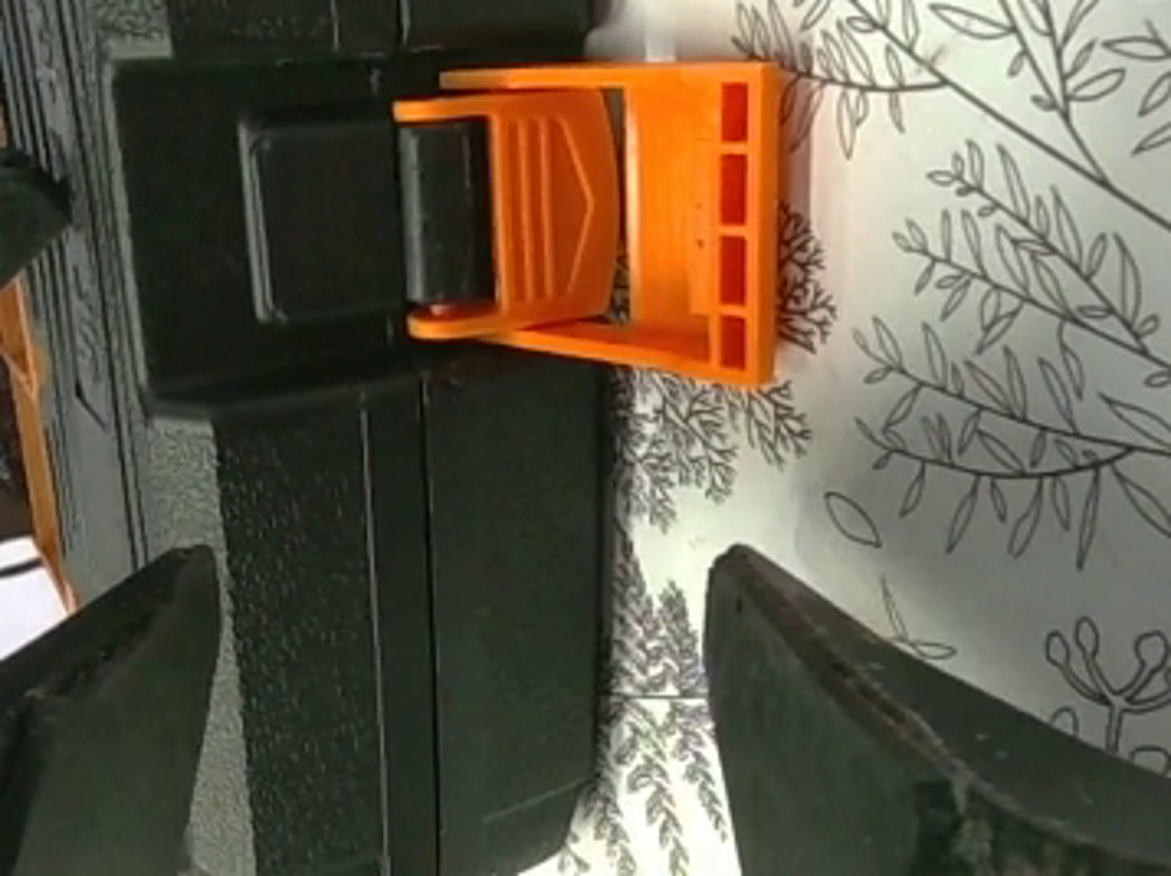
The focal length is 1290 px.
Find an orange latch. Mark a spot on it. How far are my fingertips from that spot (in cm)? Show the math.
Where the fingertips would meet: at (458, 572), depth ≈ 14.9 cm
Orange latch: at (674, 198), depth ≈ 15.8 cm
Forward = object depth - fingertip depth = 15.8 - 14.9 = 0.9 cm
Right of the fingertips ≈ 2.7 cm
Down from the fingertips ≈ -4.5 cm
Distance = √(forward² + right² + down²) = √(0.9² + 2.7² + (-4.5)²) = 5.3 cm
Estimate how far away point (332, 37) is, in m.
0.15
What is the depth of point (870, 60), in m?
0.13
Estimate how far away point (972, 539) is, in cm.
13.0
